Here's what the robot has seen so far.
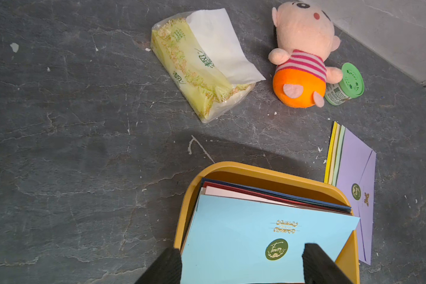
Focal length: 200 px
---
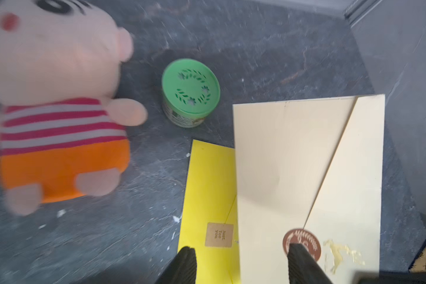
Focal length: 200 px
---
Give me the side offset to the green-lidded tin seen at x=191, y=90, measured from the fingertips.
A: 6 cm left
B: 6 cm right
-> A
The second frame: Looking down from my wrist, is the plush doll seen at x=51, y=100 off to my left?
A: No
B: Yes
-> B
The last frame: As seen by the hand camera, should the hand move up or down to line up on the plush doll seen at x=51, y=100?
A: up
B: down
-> A
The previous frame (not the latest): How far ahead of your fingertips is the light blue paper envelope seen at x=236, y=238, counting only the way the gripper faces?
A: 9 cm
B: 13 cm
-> A
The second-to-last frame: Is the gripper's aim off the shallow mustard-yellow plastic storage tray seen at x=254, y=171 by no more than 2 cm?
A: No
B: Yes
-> A
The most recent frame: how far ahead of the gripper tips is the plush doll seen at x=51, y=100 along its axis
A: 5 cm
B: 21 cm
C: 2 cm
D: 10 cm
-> D
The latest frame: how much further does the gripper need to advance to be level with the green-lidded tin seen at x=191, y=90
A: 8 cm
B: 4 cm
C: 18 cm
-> C
